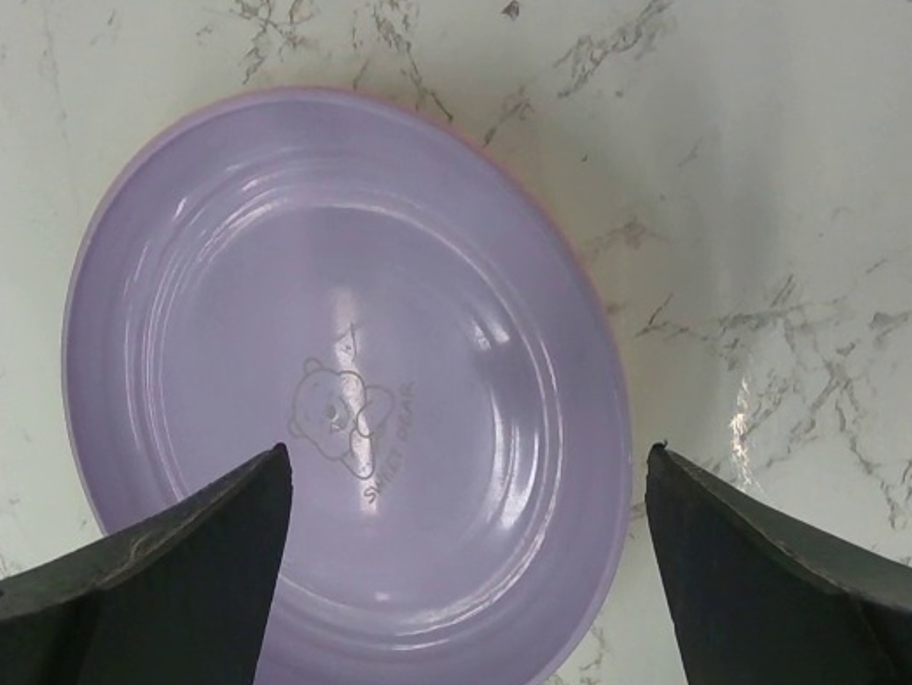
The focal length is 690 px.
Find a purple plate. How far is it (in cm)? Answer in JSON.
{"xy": [310, 273], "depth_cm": 24.0}
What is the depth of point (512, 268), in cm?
22.1
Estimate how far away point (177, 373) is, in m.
0.251
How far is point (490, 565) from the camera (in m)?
0.240
